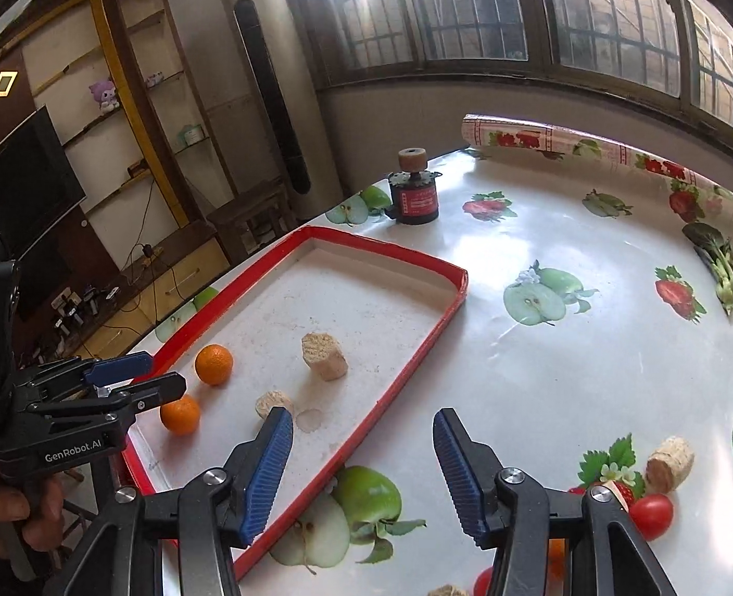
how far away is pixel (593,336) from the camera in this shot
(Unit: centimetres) 22.0 centimeters.
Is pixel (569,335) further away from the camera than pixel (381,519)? Yes.
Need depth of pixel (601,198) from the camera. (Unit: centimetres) 38.4 centimeters.
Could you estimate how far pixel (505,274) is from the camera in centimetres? 29.6 centimeters.
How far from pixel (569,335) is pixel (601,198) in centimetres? 31.6 centimeters.
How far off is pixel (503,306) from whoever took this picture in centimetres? 26.7 centimeters.
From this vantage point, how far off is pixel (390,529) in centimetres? 15.2 centimeters.
